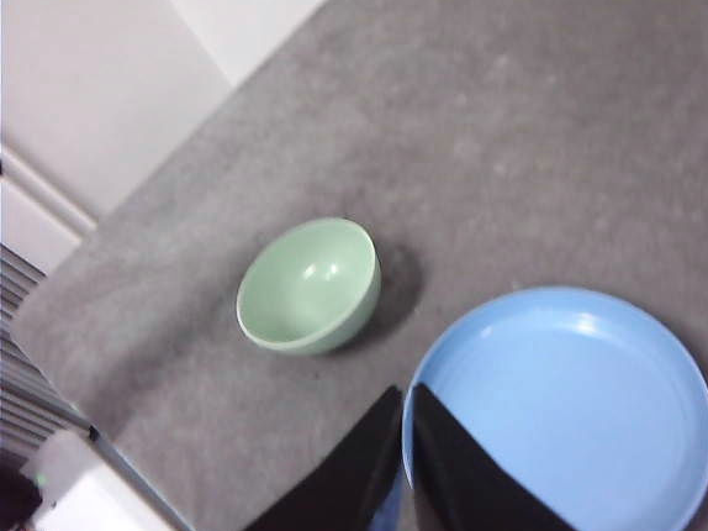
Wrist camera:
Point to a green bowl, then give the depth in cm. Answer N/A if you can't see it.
(310, 285), 55 cm
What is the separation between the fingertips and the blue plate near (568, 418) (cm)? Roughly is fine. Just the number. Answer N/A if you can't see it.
29
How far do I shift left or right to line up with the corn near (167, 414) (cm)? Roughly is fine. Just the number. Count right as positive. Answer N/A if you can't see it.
N/A
